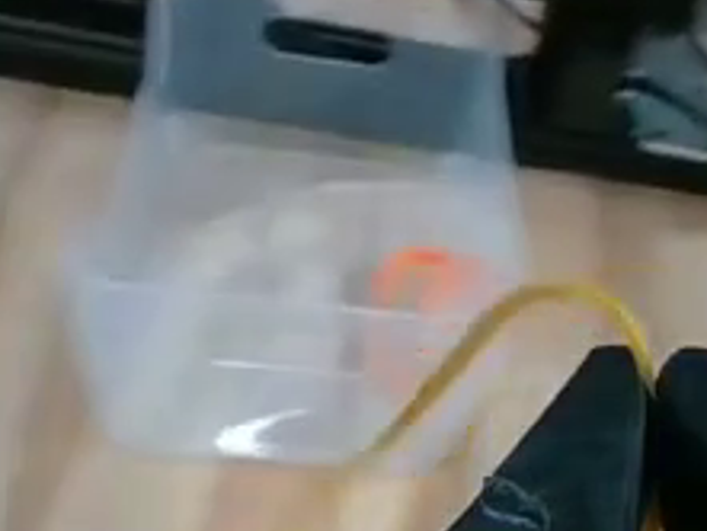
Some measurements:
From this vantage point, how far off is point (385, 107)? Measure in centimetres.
~49.6 centimetres

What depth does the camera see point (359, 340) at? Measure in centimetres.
~32.7 centimetres

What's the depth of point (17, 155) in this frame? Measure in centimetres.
~48.4 centimetres

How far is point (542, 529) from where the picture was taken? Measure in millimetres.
~67 millimetres

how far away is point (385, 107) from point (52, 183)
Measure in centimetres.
~14.7 centimetres

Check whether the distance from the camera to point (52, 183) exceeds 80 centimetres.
Nope

